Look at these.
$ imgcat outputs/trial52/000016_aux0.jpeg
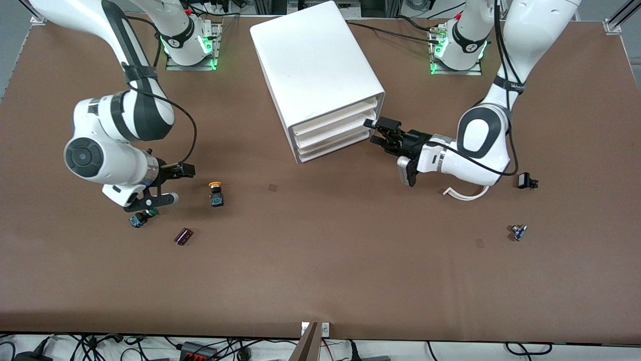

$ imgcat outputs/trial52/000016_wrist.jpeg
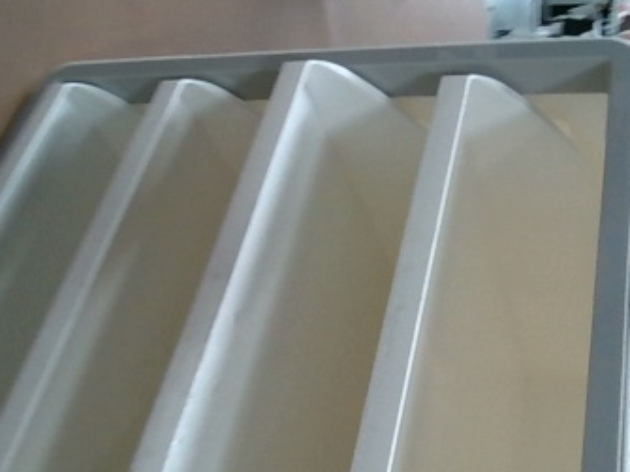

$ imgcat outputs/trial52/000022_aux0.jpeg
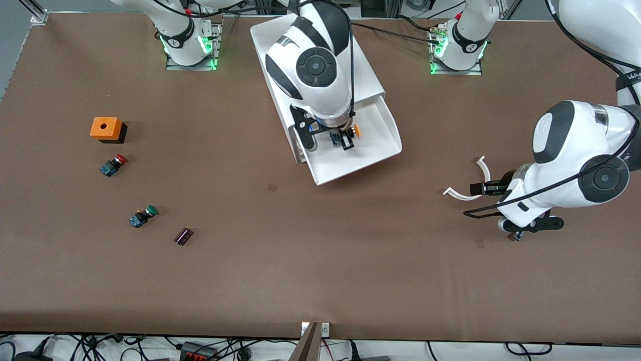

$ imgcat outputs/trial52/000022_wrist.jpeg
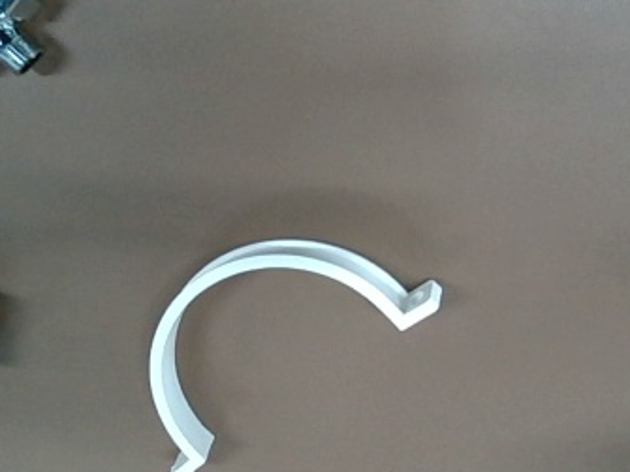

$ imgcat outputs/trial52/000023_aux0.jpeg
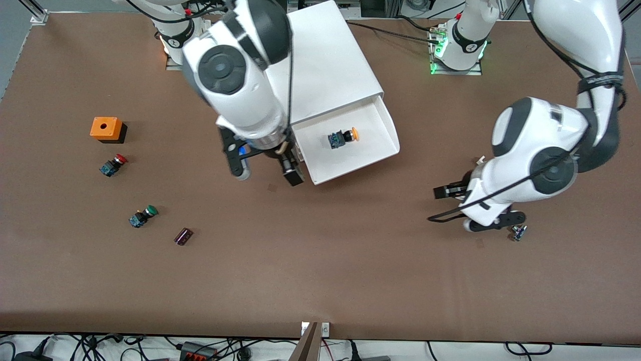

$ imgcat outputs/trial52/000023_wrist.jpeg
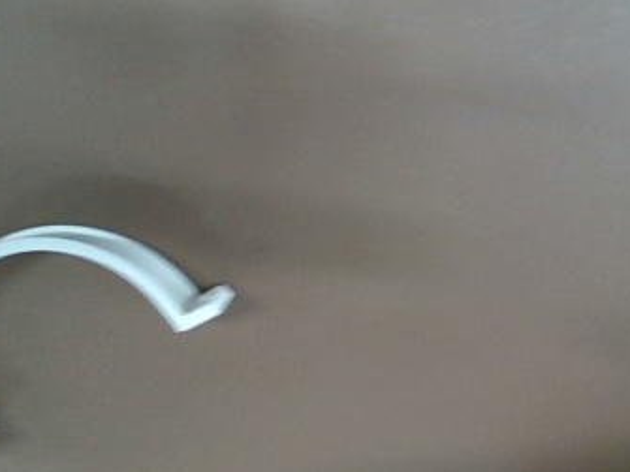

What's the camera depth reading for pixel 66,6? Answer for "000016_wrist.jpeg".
39.0 centimetres
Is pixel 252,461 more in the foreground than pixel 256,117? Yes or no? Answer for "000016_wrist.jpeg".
Yes
